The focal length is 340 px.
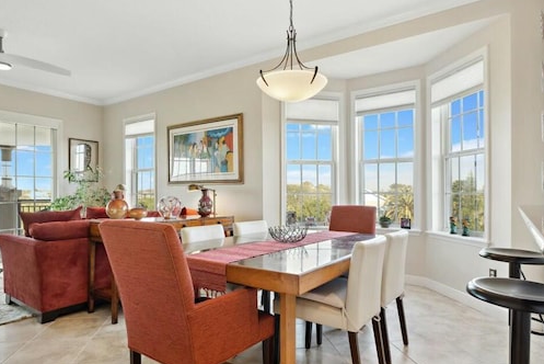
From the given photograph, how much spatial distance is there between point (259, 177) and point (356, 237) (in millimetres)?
1930

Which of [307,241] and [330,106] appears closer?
[307,241]

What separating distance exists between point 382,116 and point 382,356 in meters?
3.18

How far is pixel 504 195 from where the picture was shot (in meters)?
2.96

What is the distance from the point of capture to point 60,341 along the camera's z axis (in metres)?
2.61

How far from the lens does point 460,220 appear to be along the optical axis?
3.70 m

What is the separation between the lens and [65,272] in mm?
3115

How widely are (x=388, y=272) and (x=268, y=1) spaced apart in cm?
263

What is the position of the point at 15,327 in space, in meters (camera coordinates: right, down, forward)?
(-2.15, 1.22, 2.89)

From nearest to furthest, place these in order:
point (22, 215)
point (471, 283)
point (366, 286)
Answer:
point (471, 283) < point (366, 286) < point (22, 215)

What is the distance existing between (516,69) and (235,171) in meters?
3.31

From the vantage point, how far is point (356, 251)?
1.79 metres

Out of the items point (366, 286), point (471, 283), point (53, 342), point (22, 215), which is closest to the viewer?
point (471, 283)

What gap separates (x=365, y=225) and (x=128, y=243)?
8.12 ft

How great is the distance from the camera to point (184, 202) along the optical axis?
5478 millimetres

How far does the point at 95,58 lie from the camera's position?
4.71 m

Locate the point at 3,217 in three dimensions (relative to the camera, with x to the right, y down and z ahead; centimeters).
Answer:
(-432, 58, 560)

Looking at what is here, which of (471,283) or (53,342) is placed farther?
(53,342)

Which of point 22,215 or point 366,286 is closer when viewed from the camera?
point 366,286

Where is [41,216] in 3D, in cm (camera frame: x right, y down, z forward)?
(-264, 40, 397)

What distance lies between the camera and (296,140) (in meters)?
4.70

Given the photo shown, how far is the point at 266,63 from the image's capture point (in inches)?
178

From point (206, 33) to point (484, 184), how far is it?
335 cm
